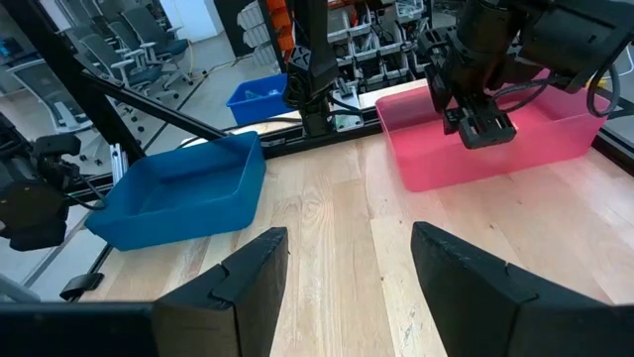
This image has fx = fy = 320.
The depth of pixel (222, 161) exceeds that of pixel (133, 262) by 0.117 m.
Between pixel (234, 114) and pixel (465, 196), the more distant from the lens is pixel (234, 114).
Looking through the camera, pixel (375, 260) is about 0.367 m away.
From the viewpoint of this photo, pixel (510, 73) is 0.342 m away.
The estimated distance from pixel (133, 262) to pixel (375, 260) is 0.366 m.
